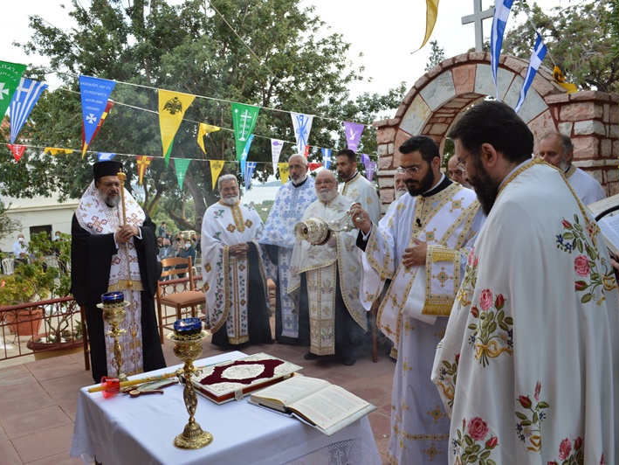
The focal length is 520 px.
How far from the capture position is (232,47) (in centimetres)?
1562

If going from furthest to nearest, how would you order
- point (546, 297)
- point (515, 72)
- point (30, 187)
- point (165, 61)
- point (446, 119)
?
point (30, 187), point (165, 61), point (446, 119), point (515, 72), point (546, 297)

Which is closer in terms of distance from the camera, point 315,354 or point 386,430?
point 386,430

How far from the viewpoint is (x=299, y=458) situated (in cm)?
203

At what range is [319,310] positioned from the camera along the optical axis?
515 cm

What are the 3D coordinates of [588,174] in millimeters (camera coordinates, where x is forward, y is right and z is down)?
(3954, 2102, -437)

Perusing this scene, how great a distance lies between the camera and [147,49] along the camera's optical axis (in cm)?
1493

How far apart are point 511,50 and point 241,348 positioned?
13.6 m

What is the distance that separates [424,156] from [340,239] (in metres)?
2.30

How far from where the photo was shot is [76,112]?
14674mm

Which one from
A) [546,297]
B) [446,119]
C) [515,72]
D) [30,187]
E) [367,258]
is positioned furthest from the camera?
[30,187]

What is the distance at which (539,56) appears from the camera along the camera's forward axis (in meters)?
4.26

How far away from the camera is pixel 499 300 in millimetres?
1512

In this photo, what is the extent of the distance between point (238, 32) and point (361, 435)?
1509 centimetres

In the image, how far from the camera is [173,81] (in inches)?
588

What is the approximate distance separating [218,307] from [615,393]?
4580 mm

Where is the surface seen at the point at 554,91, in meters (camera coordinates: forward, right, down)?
(4.21, 1.97, -1.13)

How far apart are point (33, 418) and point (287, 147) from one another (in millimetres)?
12952

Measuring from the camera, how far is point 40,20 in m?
15.2

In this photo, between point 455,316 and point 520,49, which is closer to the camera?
point 455,316

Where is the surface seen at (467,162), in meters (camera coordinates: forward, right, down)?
(1.74, 0.52, -0.23)

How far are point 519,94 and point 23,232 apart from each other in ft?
85.7
